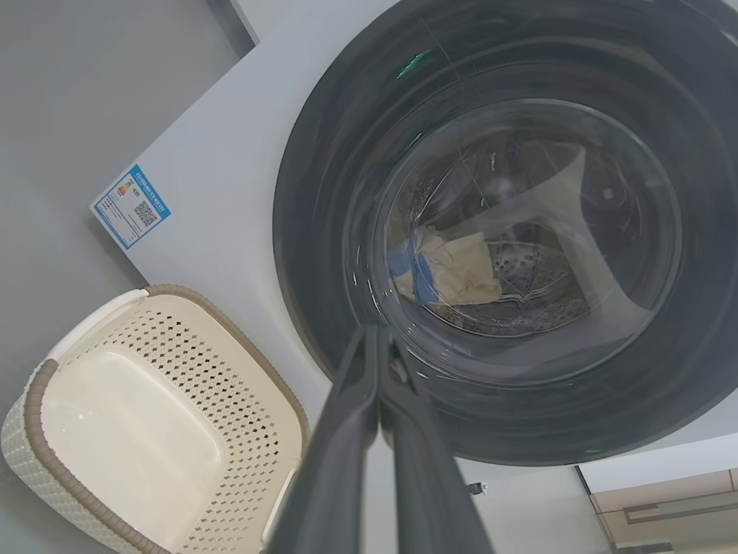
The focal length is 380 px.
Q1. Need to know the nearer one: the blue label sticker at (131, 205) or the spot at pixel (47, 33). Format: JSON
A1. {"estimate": "blue label sticker at (131, 205)"}

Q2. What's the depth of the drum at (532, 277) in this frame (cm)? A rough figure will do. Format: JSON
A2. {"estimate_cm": 35}

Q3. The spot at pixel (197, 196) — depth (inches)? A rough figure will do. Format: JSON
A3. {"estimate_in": 14}

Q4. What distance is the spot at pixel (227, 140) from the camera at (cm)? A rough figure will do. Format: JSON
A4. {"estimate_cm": 32}

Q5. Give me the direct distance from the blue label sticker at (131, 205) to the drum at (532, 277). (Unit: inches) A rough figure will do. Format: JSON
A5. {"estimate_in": 16}

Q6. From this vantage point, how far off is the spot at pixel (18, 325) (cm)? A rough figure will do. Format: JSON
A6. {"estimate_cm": 34}

